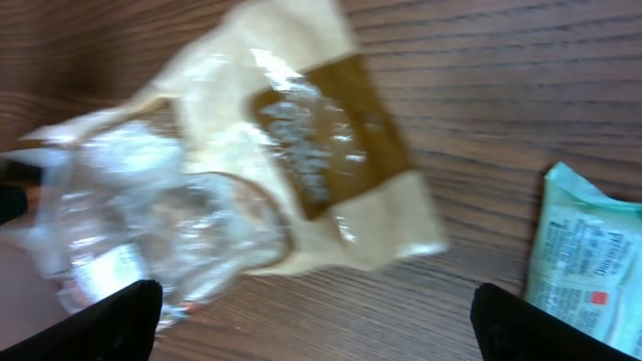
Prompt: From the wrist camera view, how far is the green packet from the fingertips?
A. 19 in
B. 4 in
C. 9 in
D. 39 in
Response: B.

